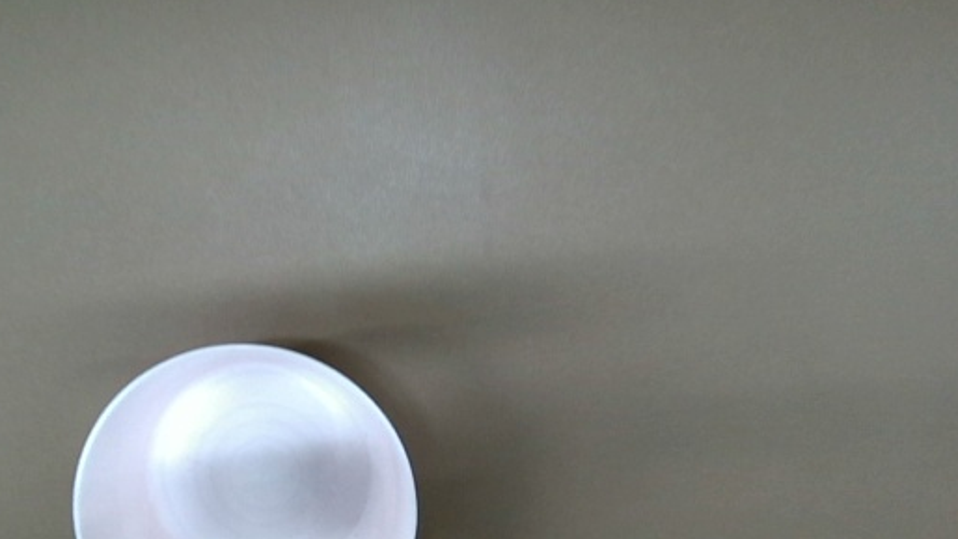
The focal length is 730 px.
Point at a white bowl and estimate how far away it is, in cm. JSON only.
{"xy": [245, 497], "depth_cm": 29.5}
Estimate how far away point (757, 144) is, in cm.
28.1
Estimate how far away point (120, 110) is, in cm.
28.2
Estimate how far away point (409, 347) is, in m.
0.29
